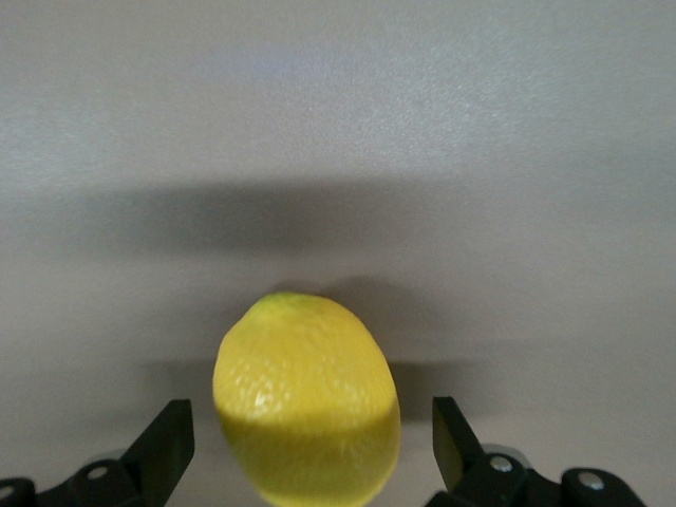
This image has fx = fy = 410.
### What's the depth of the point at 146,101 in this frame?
15.9 cm

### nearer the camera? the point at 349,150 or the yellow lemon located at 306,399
The yellow lemon located at 306,399

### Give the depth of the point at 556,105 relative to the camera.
15.3 cm

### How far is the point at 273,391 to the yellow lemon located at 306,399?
1.2 cm

